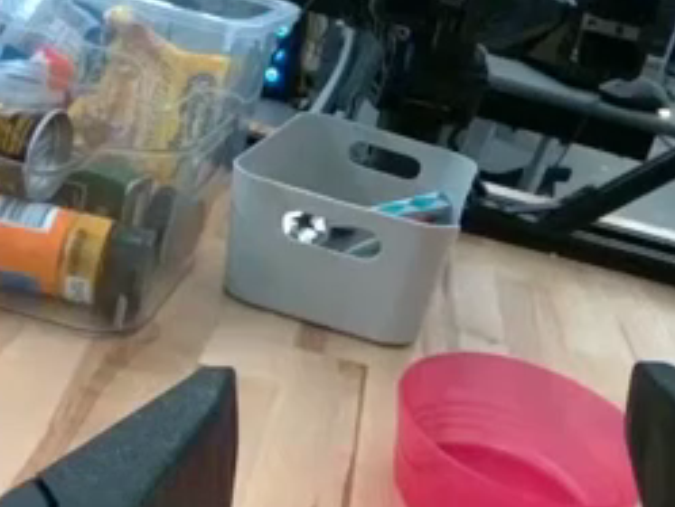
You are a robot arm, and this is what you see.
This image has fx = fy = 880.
Measured from the camera, the surface at column 614, row 212 is 78 cm away.
Measured from the camera, the surface at column 79, row 14 is 61 cm away.
The real-world distance between the surface at column 576, row 448 and the surface at column 464, row 90 is approximately 36 cm.
The range from the camera to the surface at column 464, row 90 is 71 cm.
The distance separating the surface at column 614, row 212 and the surface at column 562, row 220 is roughly 6 cm.
Between the surface at column 418, row 218 and the surface at column 79, row 14, the distance is 27 cm.
